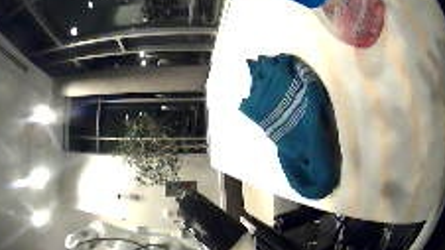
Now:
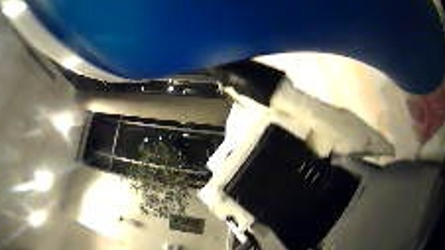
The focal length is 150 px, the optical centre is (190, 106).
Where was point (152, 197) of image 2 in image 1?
[146, 167]
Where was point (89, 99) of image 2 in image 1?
[64, 84]
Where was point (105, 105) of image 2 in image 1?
[81, 88]
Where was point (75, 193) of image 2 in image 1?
[69, 182]
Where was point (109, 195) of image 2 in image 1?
[103, 175]
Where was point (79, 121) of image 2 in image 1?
[58, 109]
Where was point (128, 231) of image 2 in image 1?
[128, 206]
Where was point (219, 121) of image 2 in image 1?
[197, 86]
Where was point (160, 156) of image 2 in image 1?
[145, 128]
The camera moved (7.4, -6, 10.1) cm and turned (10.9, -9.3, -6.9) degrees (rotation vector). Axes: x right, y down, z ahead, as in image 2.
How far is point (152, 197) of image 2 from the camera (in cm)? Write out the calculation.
Match in image 1: (146, 167)
Lens distortion: too large to triangulate
Depth by eye: about 198.1 cm
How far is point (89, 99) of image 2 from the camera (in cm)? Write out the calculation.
Match in image 1: (64, 84)
Lens distortion: too large to triangulate
Depth by eye: about 320.2 cm
